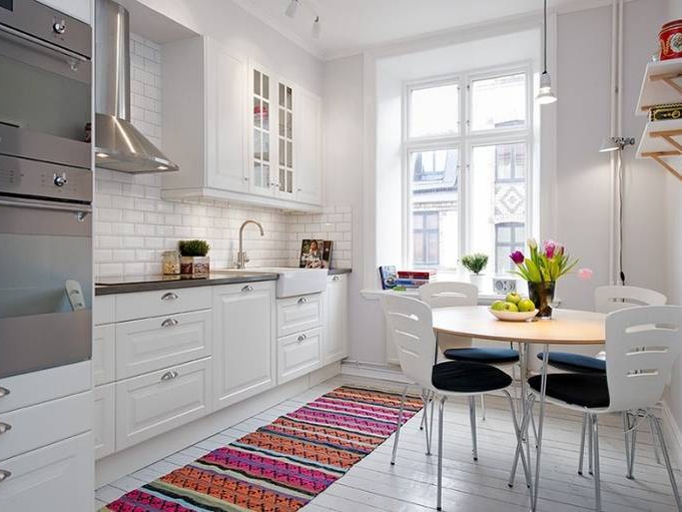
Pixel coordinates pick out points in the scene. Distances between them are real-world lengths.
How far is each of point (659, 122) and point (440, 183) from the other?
2.42 meters

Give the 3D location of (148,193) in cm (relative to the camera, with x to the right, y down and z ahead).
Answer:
(-124, -40, 318)

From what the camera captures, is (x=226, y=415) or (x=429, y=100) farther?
(x=429, y=100)

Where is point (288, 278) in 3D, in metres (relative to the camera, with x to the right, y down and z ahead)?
(-0.36, 0.15, 3.43)

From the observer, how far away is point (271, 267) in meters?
4.35

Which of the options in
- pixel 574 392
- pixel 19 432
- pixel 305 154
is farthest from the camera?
pixel 305 154

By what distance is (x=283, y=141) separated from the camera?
3.97 metres

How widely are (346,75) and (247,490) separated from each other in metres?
3.51

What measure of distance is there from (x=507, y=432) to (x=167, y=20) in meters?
3.25

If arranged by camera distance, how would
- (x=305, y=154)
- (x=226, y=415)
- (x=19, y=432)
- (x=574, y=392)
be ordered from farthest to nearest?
(x=305, y=154) → (x=226, y=415) → (x=574, y=392) → (x=19, y=432)

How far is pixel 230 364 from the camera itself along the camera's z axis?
2992 mm

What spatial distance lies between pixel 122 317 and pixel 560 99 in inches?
130

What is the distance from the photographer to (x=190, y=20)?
10.1 feet

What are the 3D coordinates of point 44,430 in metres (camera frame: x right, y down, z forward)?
(-1.01, 0.60, 1.69)

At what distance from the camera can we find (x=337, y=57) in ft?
14.7

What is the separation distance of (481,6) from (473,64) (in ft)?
2.36

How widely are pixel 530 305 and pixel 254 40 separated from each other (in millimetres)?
2717

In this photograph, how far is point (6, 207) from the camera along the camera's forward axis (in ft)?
5.23

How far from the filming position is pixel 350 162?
14.5ft

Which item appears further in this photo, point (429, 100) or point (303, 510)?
point (429, 100)

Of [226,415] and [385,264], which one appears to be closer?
[226,415]

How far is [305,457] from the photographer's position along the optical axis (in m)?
2.65

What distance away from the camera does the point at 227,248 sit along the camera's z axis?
3.82 meters
